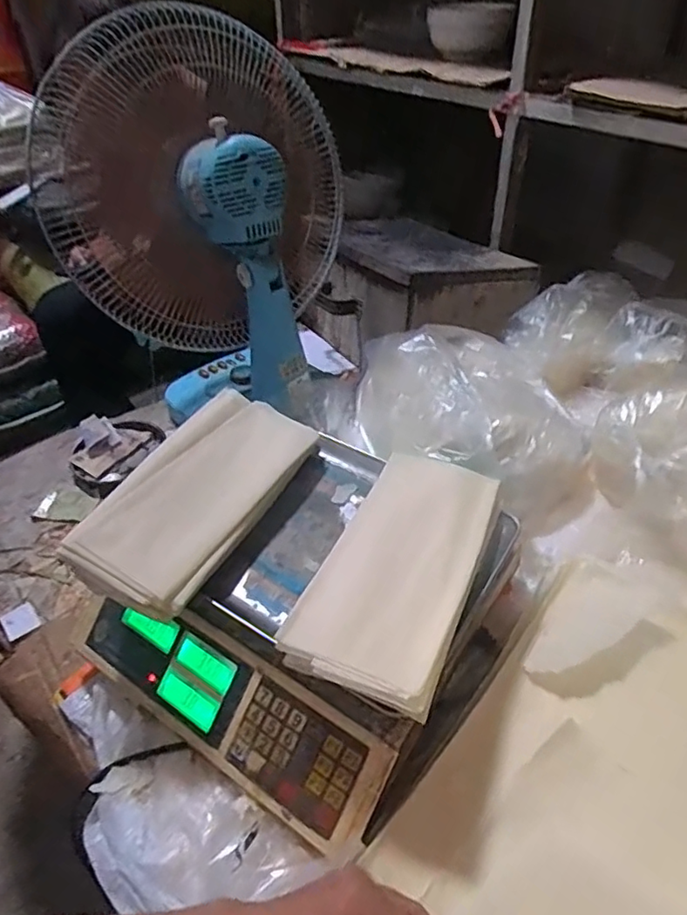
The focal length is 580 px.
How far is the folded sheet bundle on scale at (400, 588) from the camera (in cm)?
49.6
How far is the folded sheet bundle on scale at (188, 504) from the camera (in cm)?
55.3
